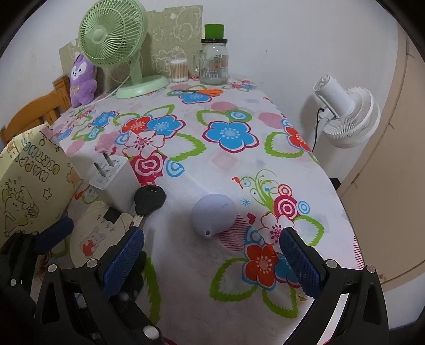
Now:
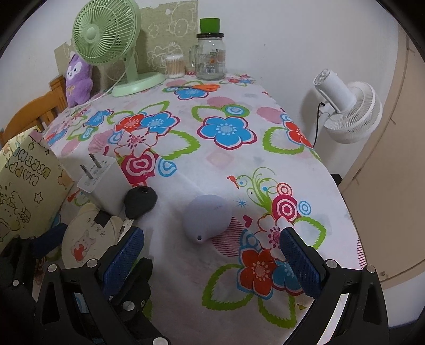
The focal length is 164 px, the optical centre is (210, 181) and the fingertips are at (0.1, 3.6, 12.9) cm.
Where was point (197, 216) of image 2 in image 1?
[205, 214]
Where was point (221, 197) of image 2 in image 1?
[227, 197]
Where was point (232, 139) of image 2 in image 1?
[235, 143]
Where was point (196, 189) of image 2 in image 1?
[203, 189]
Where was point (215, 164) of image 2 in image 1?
[220, 166]
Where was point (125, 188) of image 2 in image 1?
[135, 187]
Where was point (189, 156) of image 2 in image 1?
[195, 158]
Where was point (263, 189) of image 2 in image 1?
[265, 189]
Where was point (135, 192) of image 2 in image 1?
[145, 190]
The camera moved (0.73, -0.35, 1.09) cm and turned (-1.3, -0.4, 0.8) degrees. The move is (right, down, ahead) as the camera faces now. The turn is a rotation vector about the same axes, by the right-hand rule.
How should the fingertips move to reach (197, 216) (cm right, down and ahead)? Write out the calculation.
Same point in image 1: (205, 214)
Lens distortion: small
Corrected for the turn = (205, 214) rotated by (1.3, 0.4, -0.8) degrees = (207, 210)
Disparity in x = 207 - 197 = 10 px
Pixels from centre = 207 - 210 = -3 px
Depth = (focal length * move right - pixels from centre * move ahead) / disparity = (164 * 0.73 - (-3) * 1.09) / 10 = (119.72 - (-3.27)) / 10 = 122.99 / 10 = 12.3 cm
Right of the camera = (x - centre x) * depth / focal length = (197 - 210) * 12.3 / 164 = -1.0 cm
Down from the camera = (y - centre y) * depth / focal length = (216 - 181) * 12.3 / 164 = 2.6 cm
Offset = (right, down, depth) - fingertips = (-1.0, 2.6, 12.3) - (0.1, 3.6, 12.9) = (-1.1, -1.0, -0.6) cm
Is that point where the fingertips would close? maybe
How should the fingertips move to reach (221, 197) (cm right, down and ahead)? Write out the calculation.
Same point in image 1: (227, 197)
Lens distortion: small
Corrected for the turn = (227, 197) rotated by (1.3, 0.4, -0.8) degrees = (228, 193)
Disparity in x = 228 - 221 = 7 px, too small to triangulate
Depth by eye ≈ 14.2 cm
Right of the camera = (x - centre x) * depth / focal length = (221 - 210) * 14.2 / 164 = 1.0 cm
Down from the camera = (y - centre y) * depth / focal length = (197 - 181) * 14.2 / 164 = 1.4 cm
Offset = (right, down, depth) - fingertips = (1.0, 1.4, 14.2) - (0.1, 3.6, 12.9) = (0.9, -2.2, 1.3) cm
Is that point where the fingertips would close? no
